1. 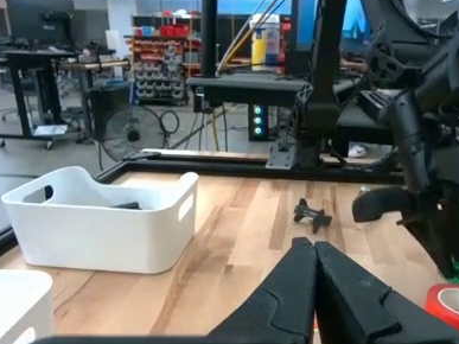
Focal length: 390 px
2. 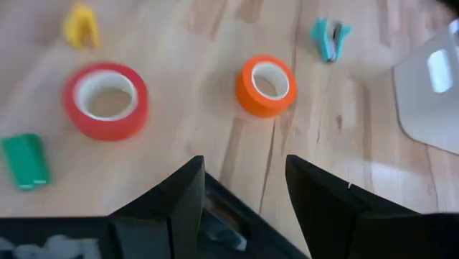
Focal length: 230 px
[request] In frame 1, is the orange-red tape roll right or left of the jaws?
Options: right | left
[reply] right
